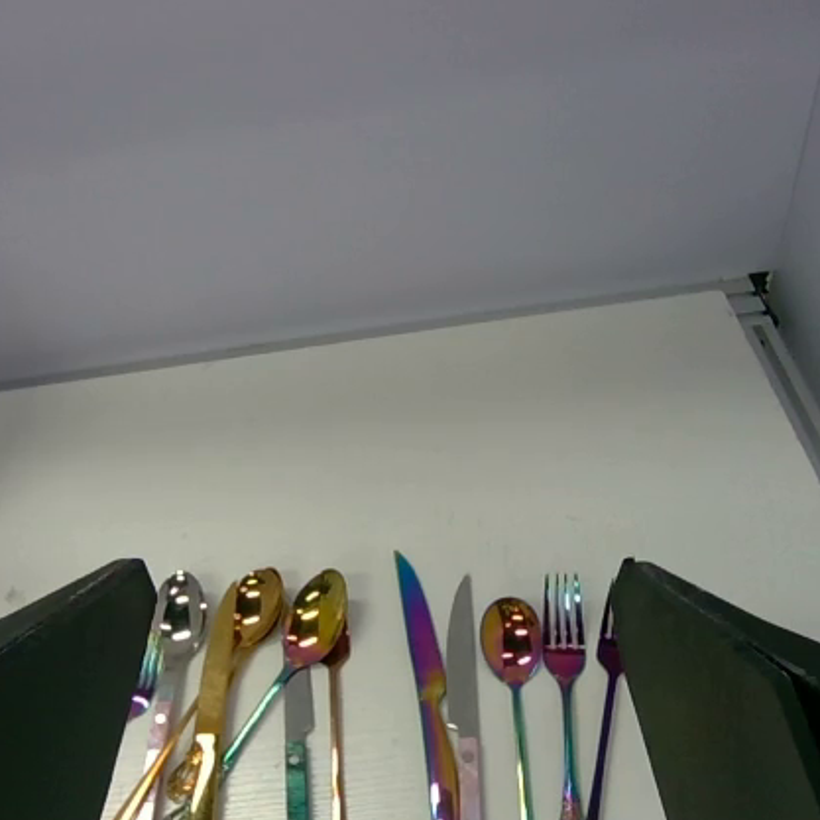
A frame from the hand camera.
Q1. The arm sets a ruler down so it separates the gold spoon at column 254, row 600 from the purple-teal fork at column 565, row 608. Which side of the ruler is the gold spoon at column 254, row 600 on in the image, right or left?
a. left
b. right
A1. a.

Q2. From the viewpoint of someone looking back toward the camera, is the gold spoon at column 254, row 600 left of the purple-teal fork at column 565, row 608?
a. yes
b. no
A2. b.

